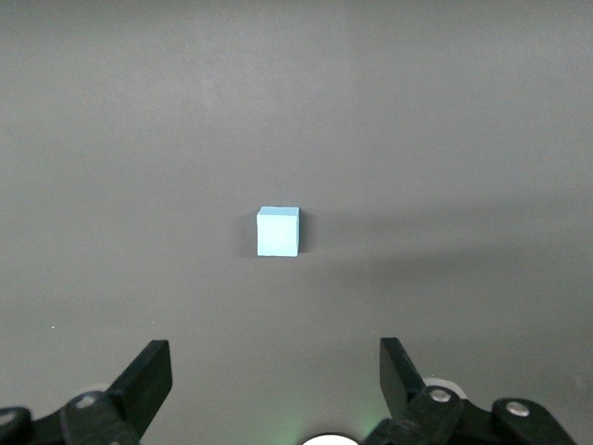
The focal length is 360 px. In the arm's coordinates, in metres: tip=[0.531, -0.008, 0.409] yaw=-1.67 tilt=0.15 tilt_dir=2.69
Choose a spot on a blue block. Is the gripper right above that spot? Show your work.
Blue block: at (277, 231)
Spot straight below the gripper: (306, 205)
Gap right in the picture ≈ -0.040 m
Gap up in the picture ≈ -0.026 m
Picture right, in the arm's axes = (cos(yaw), sin(yaw)) = (cos(-1.67), sin(-1.67)) = (-0.099, -0.995)
Picture up, in the arm's axes = (-sin(yaw), cos(yaw)) = (0.995, -0.099)
Move = gap right * picture right + gap up * picture up = -0.040 * (-0.099, -0.995) + (-0.026) * (0.995, -0.099) = (-0.022, 0.042) m
Goal = tip + move = (0.531, -0.008) + (-0.022, 0.042) = (0.509, 0.034) m
Length of the move = sqrt((-0.022)^2 + 0.042^2) = 0.047 m
Lined up (within 0.02 m)? 0.047 >= 0.02, so no
